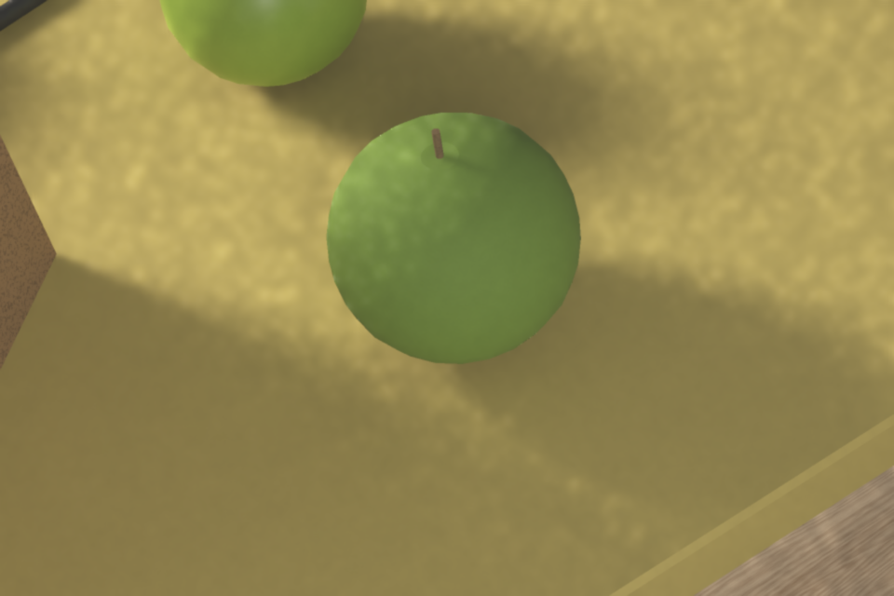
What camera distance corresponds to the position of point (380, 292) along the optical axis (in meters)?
0.459

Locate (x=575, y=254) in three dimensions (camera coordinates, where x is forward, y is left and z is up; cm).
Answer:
(47.6, -4.0, 1.3)

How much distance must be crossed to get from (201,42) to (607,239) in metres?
0.164

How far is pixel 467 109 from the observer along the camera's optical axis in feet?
1.892

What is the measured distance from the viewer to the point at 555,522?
460mm

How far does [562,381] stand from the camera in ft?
1.616

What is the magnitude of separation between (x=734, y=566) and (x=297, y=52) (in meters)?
0.238

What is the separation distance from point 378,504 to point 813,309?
0.154 metres

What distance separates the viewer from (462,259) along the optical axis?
44.9cm

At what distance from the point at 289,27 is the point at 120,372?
0.137 m

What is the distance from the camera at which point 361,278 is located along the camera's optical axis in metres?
0.462

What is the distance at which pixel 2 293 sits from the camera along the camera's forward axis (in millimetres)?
519

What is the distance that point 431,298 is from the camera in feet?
1.487

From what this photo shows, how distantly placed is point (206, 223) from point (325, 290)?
5.7 centimetres

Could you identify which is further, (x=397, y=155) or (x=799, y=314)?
(x=799, y=314)

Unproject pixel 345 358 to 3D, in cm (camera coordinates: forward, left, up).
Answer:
(50.9, 3.4, -2.0)

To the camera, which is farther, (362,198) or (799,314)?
(799,314)

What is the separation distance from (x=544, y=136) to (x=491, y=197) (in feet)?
0.385

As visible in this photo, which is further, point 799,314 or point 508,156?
point 799,314

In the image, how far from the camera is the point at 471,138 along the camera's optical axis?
46.4 centimetres

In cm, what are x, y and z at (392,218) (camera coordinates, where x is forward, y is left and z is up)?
(45.3, 1.6, 2.3)
